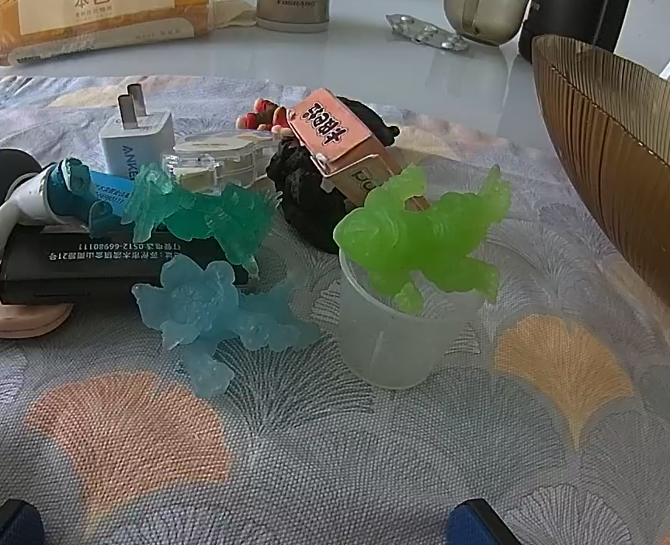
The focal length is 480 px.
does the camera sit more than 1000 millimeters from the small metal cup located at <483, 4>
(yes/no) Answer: no
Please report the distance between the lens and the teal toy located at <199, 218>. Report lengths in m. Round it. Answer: 0.14 meters
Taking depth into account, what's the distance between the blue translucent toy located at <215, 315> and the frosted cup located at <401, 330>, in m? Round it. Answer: 0.05 meters
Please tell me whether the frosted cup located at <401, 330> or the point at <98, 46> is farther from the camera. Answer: the point at <98, 46>
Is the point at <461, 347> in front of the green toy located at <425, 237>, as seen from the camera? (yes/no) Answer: no
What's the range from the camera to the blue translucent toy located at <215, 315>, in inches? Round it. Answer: 5 inches
